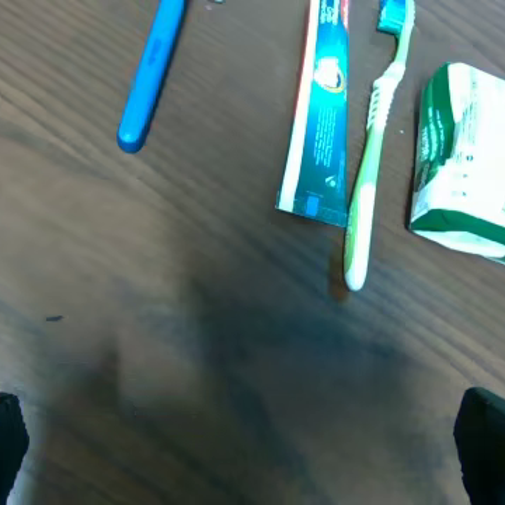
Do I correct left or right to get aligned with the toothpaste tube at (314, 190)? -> right
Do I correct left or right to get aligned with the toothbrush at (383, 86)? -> right
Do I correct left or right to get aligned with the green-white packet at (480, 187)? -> right
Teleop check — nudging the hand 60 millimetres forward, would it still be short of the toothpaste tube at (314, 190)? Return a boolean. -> true
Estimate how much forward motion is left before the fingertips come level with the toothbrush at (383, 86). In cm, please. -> approx. 17.3 centimetres
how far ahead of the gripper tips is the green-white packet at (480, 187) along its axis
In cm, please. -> approx. 11.0 centimetres
